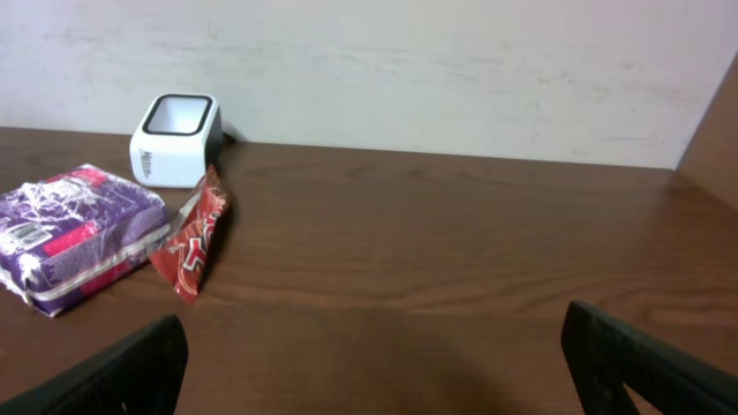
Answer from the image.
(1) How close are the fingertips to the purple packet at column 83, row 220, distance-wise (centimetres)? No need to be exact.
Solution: roughly 31cm
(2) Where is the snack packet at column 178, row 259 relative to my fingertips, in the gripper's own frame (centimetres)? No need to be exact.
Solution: left 16cm, down 10cm, forward 20cm
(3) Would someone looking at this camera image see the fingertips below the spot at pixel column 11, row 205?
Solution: yes
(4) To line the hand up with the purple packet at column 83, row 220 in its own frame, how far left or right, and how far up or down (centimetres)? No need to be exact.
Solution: left 23cm, down 7cm
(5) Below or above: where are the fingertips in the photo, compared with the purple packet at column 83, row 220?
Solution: below
